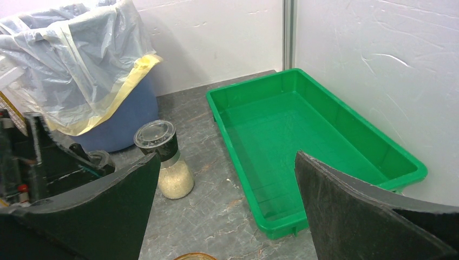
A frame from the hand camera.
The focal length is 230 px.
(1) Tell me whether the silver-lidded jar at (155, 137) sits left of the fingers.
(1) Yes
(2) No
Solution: (1) Yes
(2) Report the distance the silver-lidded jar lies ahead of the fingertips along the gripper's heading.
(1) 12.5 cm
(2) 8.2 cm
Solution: (1) 12.5 cm
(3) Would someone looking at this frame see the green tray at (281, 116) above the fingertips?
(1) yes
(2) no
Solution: (1) yes
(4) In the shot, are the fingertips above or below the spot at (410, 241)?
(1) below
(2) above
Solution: (2) above
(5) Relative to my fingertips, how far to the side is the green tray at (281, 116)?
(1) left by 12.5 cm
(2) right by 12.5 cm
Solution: (2) right by 12.5 cm
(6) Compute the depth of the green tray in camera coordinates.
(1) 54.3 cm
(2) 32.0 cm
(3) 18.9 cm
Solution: (1) 54.3 cm
